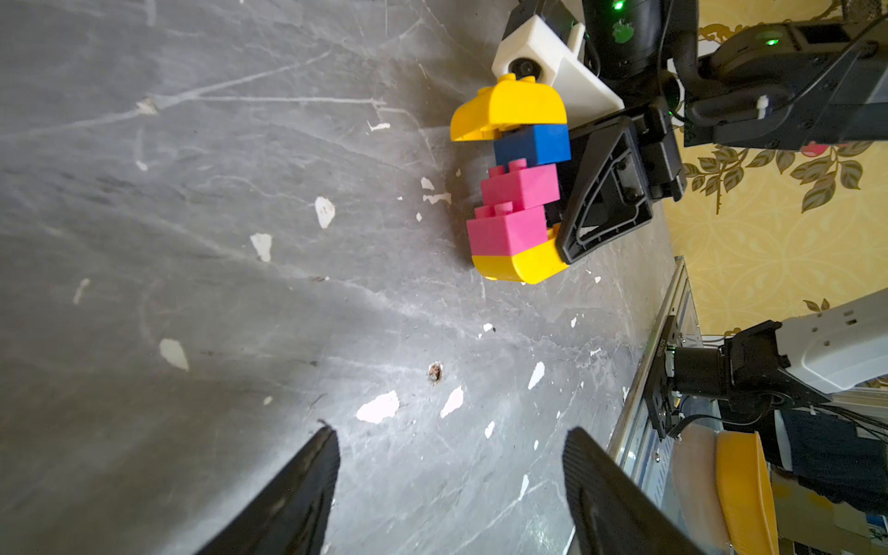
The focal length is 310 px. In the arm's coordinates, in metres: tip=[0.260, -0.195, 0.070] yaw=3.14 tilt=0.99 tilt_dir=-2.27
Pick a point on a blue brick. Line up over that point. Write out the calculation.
Blue brick: at (541, 143)
Spot straight below the gripper: (353, 415)
Error right in the picture ~ 0.059 m
Error up in the picture ~ 0.121 m
Picture right, in the arm's axes = (cos(yaw), sin(yaw)) = (cos(3.14), sin(3.14)) = (-1.000, 0.002)
Picture up, in the arm's axes = (-sin(yaw), cos(yaw)) = (-0.002, -1.000)
Move = error right * picture right + error up * picture up = 0.059 * (-1.000, 0.002) + 0.121 * (-0.002, -1.000) = (-0.059, -0.121) m
Goal = tip + move = (0.260, -0.195) + (-0.059, -0.121) = (0.201, -0.316) m
Length of the move = sqrt((-0.059)**2 + (-0.121)**2) = 0.135 m
Lined up before the move (within 0.02 m)? 0.135 >= 0.02, so no
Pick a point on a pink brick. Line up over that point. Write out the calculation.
Pink brick: at (501, 236)
Spot straight below the gripper: (353, 415)
Error right in the picture ~ 0.054 m
Error up in the picture ~ 0.079 m
Picture right, in the arm's axes = (cos(yaw), sin(yaw)) = (cos(3.14), sin(3.14)) = (-1.000, 0.002)
Picture up, in the arm's axes = (-sin(yaw), cos(yaw)) = (-0.002, -1.000)
Move = error right * picture right + error up * picture up = 0.054 * (-1.000, 0.002) + 0.079 * (-0.002, -1.000) = (-0.054, -0.079) m
Goal = tip + move = (0.260, -0.195) + (-0.054, -0.079) = (0.206, -0.274) m
Length of the move = sqrt((-0.054)**2 + (-0.079)**2) = 0.096 m
Lined up before the move (within 0.02 m)? 0.096 >= 0.02, so no
